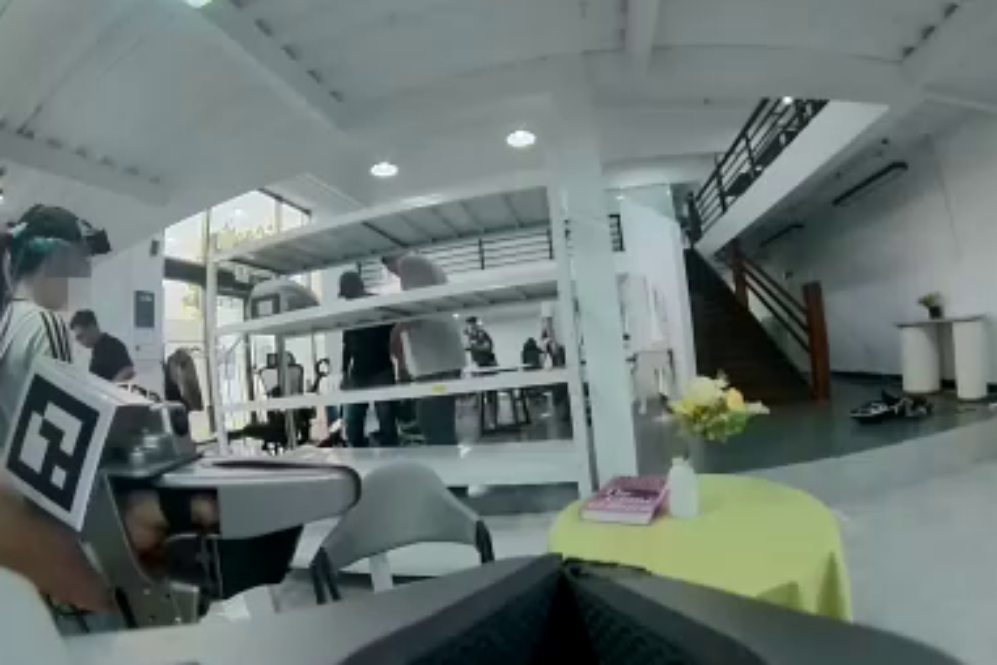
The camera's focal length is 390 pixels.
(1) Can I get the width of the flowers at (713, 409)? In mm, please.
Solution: 142 mm
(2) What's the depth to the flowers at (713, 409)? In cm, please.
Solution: It's 77.9 cm away.
